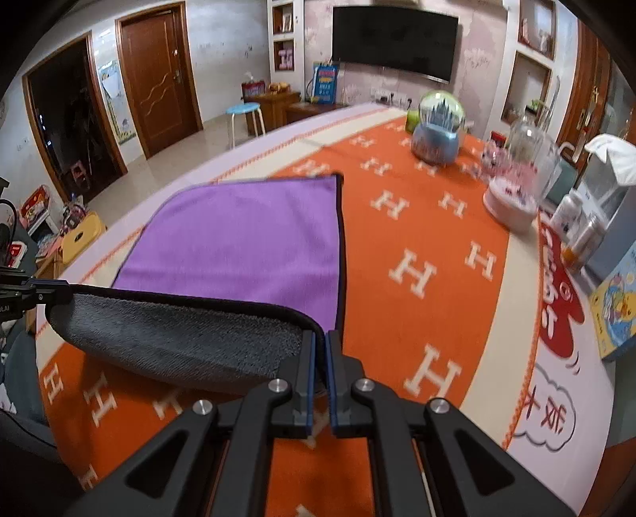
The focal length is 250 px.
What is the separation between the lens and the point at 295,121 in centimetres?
203.1

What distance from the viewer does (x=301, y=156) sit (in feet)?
1.363

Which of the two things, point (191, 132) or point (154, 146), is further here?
point (191, 132)

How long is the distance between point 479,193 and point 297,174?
0.336 meters

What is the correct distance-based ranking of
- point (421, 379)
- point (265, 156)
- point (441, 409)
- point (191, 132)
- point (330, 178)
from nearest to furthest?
point (441, 409) → point (421, 379) → point (330, 178) → point (265, 156) → point (191, 132)

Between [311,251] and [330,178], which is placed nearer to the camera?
[311,251]

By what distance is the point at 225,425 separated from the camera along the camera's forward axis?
62 mm

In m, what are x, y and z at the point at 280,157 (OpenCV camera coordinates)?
(-0.073, -0.215, 0.413)

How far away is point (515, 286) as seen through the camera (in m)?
0.240

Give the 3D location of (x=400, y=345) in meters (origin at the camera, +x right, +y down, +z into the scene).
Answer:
(0.072, 0.065, 0.202)

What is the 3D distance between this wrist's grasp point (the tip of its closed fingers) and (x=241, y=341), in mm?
47

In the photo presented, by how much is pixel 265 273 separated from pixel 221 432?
0.624 ft

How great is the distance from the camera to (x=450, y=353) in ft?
0.638

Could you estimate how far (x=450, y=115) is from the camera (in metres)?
0.345

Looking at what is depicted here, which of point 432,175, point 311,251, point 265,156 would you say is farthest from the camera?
point 265,156

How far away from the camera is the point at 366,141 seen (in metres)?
0.469

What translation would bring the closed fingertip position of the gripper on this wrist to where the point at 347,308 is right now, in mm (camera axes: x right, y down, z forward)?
(25, -4, 96)

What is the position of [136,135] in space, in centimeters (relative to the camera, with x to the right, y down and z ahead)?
(-226.8, -171.7, 201.5)

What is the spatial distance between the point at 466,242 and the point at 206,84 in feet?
12.258

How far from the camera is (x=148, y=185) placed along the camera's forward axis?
6.054ft

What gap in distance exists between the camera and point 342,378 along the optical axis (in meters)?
0.083

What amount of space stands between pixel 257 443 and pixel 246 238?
24.9 centimetres

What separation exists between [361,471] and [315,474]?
1.35 inches

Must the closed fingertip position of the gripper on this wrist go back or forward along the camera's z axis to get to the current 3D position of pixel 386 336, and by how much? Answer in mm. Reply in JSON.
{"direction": "forward", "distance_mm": 78}

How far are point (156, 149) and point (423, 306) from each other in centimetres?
354.4

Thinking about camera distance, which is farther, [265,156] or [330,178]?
[265,156]

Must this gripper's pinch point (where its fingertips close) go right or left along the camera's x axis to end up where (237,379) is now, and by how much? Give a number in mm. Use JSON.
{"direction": "left", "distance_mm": 52}
